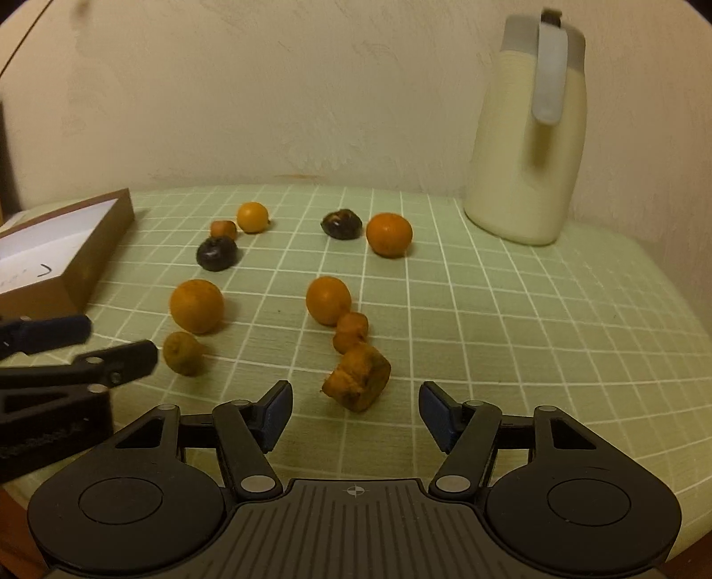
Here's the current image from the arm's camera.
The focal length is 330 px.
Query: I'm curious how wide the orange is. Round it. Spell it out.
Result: Three centimetres.
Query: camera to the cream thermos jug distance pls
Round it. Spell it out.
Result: Twenty-eight centimetres.
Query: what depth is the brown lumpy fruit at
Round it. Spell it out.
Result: Seventeen centimetres.
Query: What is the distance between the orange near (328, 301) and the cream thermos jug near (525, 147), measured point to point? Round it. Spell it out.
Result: Twenty-five centimetres.
